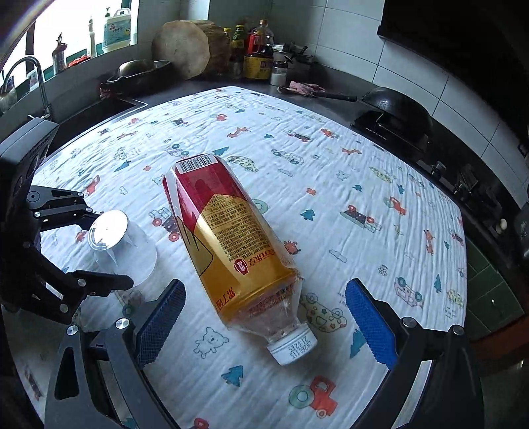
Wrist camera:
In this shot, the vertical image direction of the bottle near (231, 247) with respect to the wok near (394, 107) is down.
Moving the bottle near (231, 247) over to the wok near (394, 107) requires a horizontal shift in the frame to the right.
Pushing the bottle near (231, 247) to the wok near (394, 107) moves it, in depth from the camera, farther
